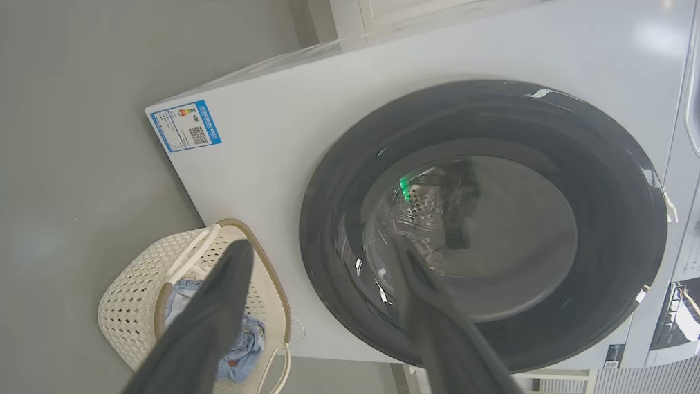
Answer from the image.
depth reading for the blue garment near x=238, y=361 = 21 inches.
